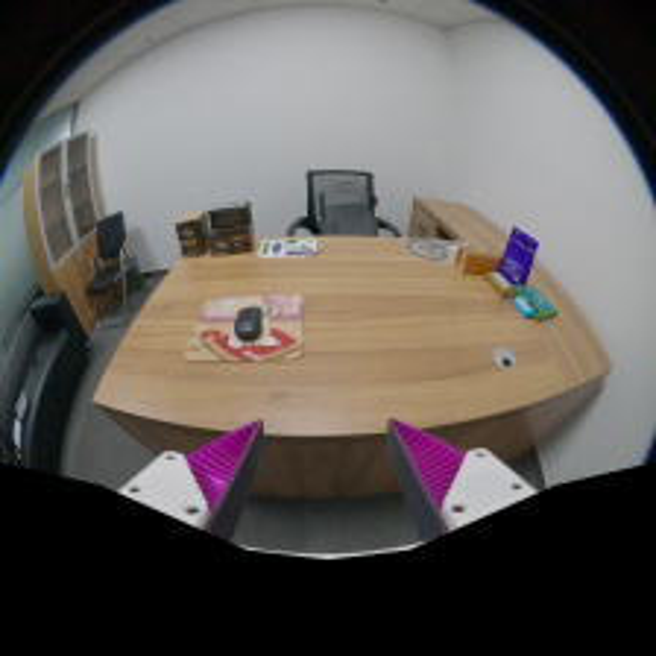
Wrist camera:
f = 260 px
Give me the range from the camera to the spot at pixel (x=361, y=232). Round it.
It's 139 centimeters away.
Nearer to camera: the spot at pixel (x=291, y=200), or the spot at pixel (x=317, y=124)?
Going with the spot at pixel (x=317, y=124).
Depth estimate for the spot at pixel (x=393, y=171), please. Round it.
It's about 167 centimeters away.
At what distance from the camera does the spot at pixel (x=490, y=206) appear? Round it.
It's 131 centimeters away.
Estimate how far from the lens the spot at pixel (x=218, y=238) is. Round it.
It's about 77 centimeters away.
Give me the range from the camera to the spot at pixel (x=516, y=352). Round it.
It's about 50 centimeters away.
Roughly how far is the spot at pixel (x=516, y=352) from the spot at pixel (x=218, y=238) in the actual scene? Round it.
That's roughly 95 centimeters.
